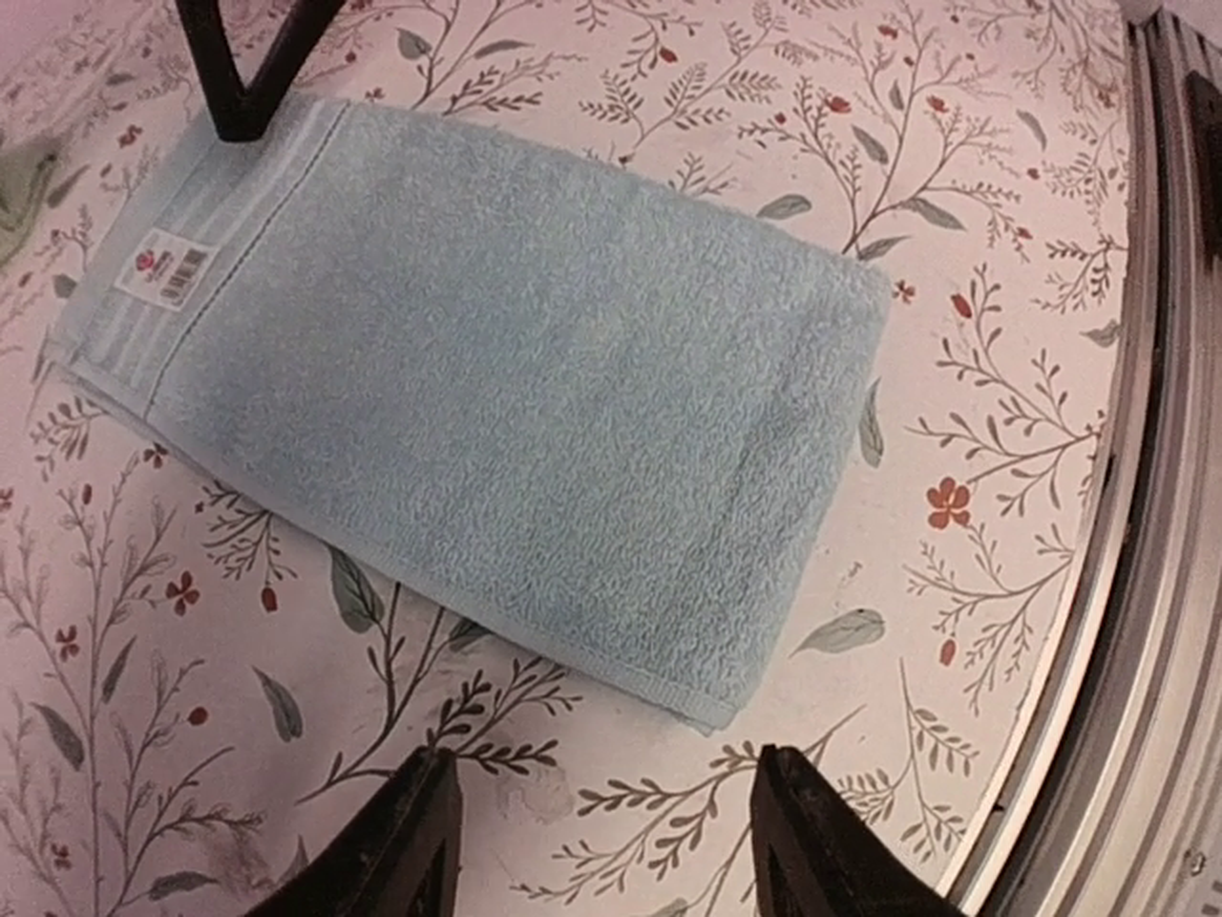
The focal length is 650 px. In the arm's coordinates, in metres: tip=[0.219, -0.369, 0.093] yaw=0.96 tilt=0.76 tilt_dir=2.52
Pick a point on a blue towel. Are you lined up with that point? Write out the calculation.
Blue towel: pixel (545, 383)
Spot straight below the gripper: (606, 722)
Offset right in the image ≈ -0.018 m
Offset up in the image ≈ 0.103 m
Image right, in the arm's axes = (cos(yaw), sin(yaw)) = (cos(0.96), sin(0.96)) = (0.574, 0.819)
Image up, in the arm's axes = (-sin(yaw), cos(yaw)) = (-0.819, 0.574)
Move = offset right · image right + offset up · image up = -0.018 · (0.574, 0.819) + 0.103 · (-0.819, 0.574) = (-0.095, 0.044) m
Target = tip + move = (0.219, -0.369) + (-0.095, 0.044) = (0.124, -0.325) m
Length of the move = √((-0.095)² + 0.044²) = 0.105 m
Lined up (within 0.02 m)? 0.105 ≥ 0.02, so no
